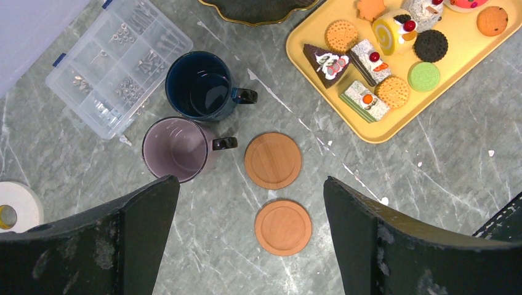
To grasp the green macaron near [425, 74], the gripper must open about 47 mm.
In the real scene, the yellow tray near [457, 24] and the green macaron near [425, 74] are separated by 91 mm, point to point.
